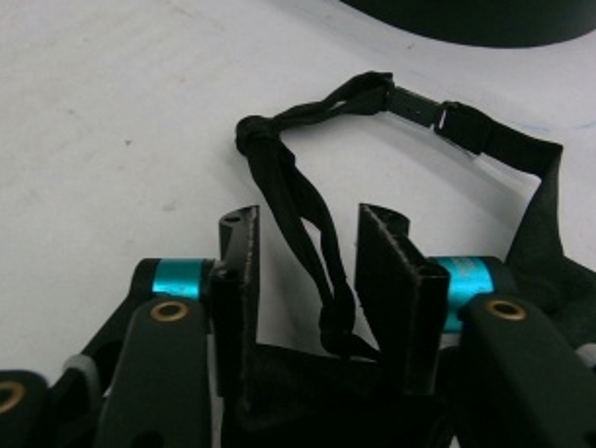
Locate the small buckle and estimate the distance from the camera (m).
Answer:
x=438, y=114, 0.141 meters
